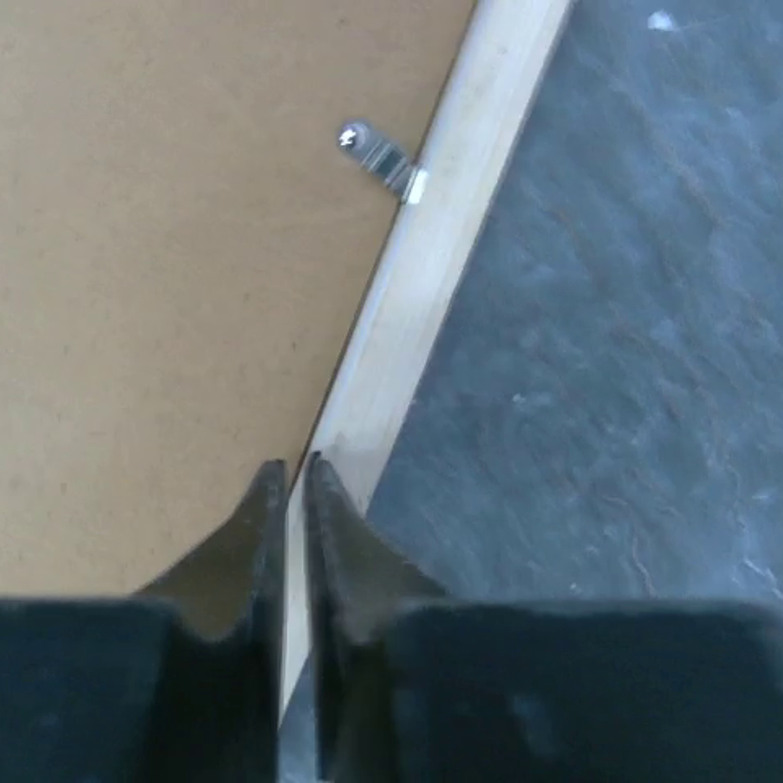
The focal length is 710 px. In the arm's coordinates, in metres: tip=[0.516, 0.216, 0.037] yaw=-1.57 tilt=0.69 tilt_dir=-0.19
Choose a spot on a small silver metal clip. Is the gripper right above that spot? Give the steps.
Small silver metal clip: pixel (362, 142)
Going straight down, the gripper lands at: (285, 447)
Offset right in the picture ≈ 0.018 m
Offset up in the picture ≈ 0.070 m
Picture right, in the arm's axes = (cos(yaw), sin(yaw)) = (cos(-1.57), sin(-1.57)) = (0.001, -1.000)
Picture up, in the arm's axes = (-sin(yaw), cos(yaw)) = (1.000, 0.001)
Move = offset right * picture right + offset up * picture up = 0.018 * (0.001, -1.000) + 0.070 * (1.000, 0.001) = (0.070, -0.018) m
Goal = tip + move = (0.516, 0.216) + (0.070, -0.018) = (0.586, 0.198) m
Distance to move = sqrt(0.070^2 + (-0.018)^2) = 0.072 m
Lined up (within 0.02 m)? 0.072 >= 0.02, so no
